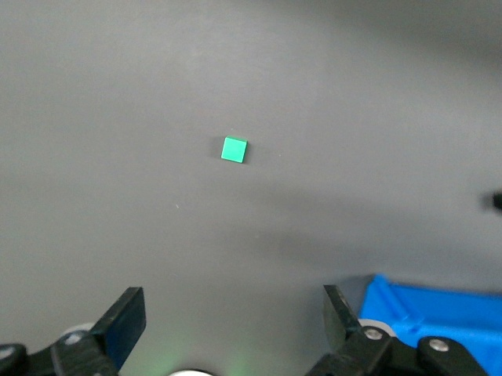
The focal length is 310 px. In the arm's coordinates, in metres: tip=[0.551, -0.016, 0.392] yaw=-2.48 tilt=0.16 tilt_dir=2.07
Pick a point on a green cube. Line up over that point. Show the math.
Green cube: at (234, 146)
Where the gripper would land: (253, 173)
Offset right in the image ≈ -0.030 m
Offset up in the image ≈ 0.051 m
Image right, in the arm's axes = (cos(yaw), sin(yaw)) = (cos(-2.48), sin(-2.48)) = (-0.789, -0.614)
Image up, in the arm's axes = (-sin(yaw), cos(yaw)) = (0.614, -0.789)
Move = offset right × image right + offset up × image up = -0.030 × (-0.789, -0.614) + 0.051 × (0.614, -0.789) = (0.055, -0.022) m
New position = tip + move = (0.551, -0.016) + (0.055, -0.022) = (0.606, -0.038) m
Length of the move = √(0.055² + (-0.022)²) = 0.059 m
Lined up before moving (within 0.02 m)? 0.059 ≥ 0.02, so no
